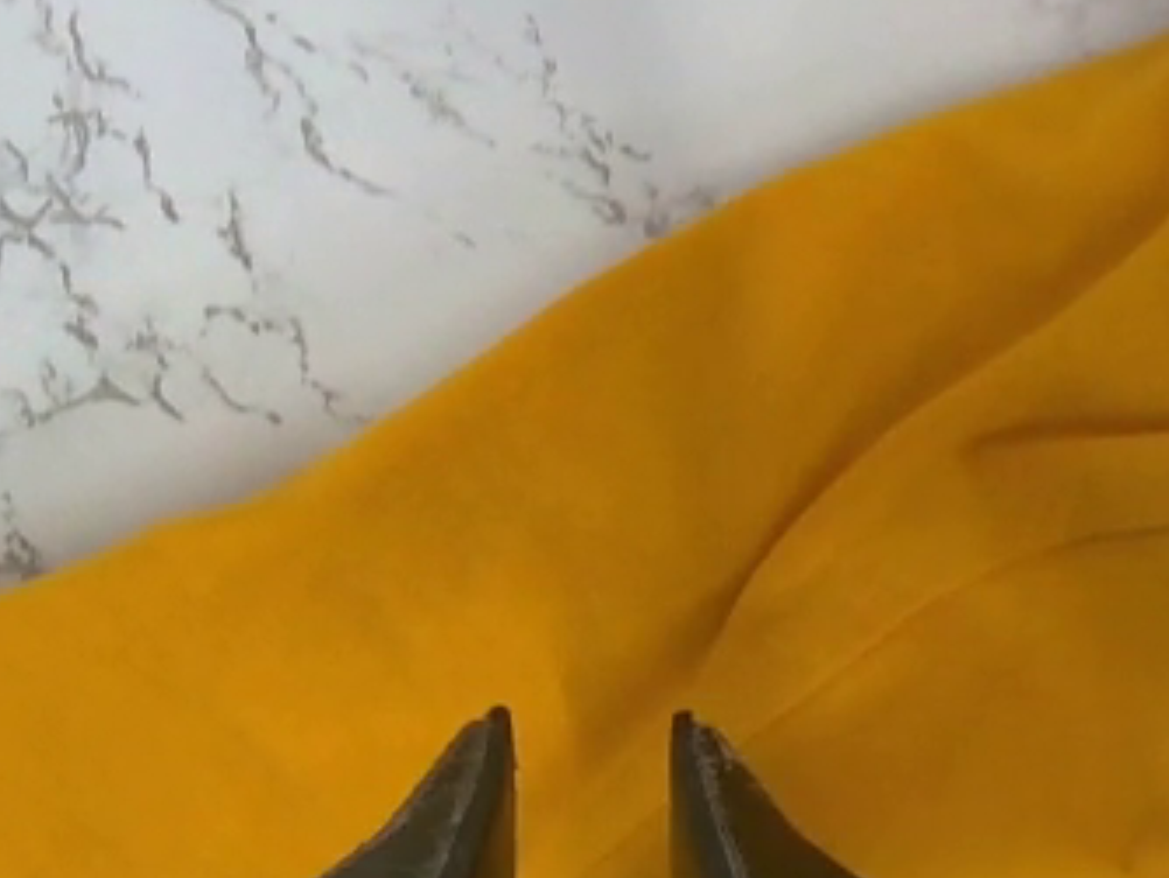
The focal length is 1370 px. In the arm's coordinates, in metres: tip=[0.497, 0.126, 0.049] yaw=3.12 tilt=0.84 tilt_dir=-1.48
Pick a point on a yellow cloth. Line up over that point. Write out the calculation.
Yellow cloth: at (1163, 487)
Going straight down, the gripper lands at: (616, 723)
Gap right in the image: about 0.066 m
Gap up in the image: about 0.028 m
Image right, in the arm's axes = (cos(yaw), sin(yaw)) = (cos(3.12), sin(3.12)) = (-1.000, 0.022)
Image up, in the arm's axes = (-sin(yaw), cos(yaw)) = (-0.022, -1.000)
Move = gap right * image right + gap up * image up = 0.066 * (-1.000, 0.022) + 0.028 * (-0.022, -1.000) = (-0.067, -0.027) m
Target = tip + move = (0.497, 0.126) + (-0.067, -0.027) = (0.430, 0.099) m
Length of the move = sqrt((-0.067)^2 + (-0.027)^2) = 0.072 m
Lined up already (within 0.02 m)? 0.072 >= 0.02, so no
